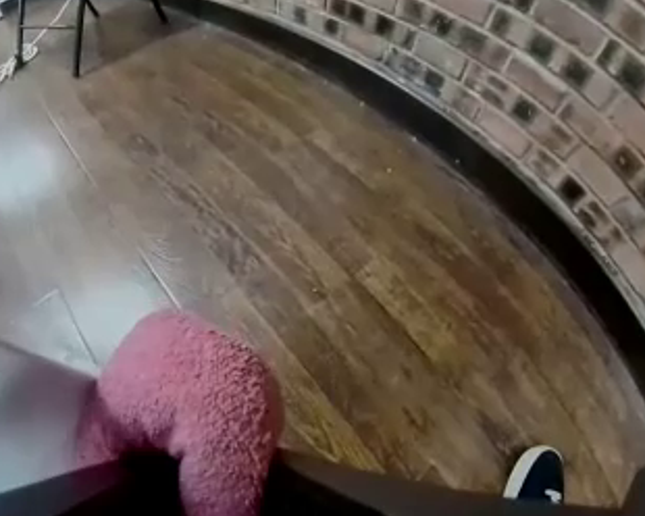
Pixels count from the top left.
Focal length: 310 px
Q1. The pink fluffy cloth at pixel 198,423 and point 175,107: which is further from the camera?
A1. Point 175,107 sits farther back.

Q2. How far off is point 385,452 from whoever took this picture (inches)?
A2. Looks like 16.7 in.

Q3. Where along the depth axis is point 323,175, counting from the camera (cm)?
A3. Its depth is about 65.7 cm.

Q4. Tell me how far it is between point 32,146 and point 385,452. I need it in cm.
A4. Close to 104.0 cm.

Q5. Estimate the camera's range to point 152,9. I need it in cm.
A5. I'd estimate 103.6 cm.

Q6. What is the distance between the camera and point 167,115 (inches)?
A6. About 27.1 in from the camera.

